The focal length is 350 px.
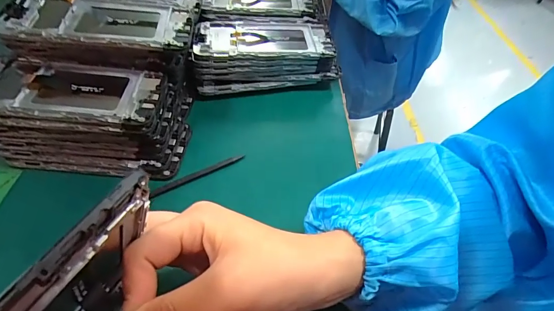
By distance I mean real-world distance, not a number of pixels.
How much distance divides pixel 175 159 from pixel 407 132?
140.5 cm

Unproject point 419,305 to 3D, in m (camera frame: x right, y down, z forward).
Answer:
(0.092, 0.097, 0.227)

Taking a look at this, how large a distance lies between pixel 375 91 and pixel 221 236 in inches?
31.95

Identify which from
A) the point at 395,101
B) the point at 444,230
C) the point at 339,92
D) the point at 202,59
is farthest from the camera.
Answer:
the point at 395,101

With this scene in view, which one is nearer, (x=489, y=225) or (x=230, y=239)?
(x=230, y=239)

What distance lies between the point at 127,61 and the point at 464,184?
318 millimetres

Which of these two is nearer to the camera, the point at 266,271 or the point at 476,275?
the point at 266,271

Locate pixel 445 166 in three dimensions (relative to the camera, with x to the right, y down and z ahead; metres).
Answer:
(0.127, 0.008, 0.264)

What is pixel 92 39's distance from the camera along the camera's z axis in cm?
30.3

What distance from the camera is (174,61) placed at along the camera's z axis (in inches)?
13.92

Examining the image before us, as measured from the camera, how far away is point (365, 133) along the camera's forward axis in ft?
4.90

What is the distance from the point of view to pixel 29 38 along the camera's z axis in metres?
0.30

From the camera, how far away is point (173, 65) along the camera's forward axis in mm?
356

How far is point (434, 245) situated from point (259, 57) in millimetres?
263

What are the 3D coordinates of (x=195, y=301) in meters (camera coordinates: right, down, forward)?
(-0.038, 0.069, 0.166)

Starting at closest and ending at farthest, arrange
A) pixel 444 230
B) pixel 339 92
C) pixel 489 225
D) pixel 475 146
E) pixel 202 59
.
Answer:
pixel 444 230 < pixel 489 225 < pixel 475 146 < pixel 202 59 < pixel 339 92

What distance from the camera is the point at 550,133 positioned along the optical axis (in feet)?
0.77

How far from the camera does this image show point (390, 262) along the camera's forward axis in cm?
20.2

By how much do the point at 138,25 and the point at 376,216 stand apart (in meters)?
0.27

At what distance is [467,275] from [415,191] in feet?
0.24

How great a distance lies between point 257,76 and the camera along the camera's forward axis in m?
0.40

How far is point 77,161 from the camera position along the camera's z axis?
0.32m
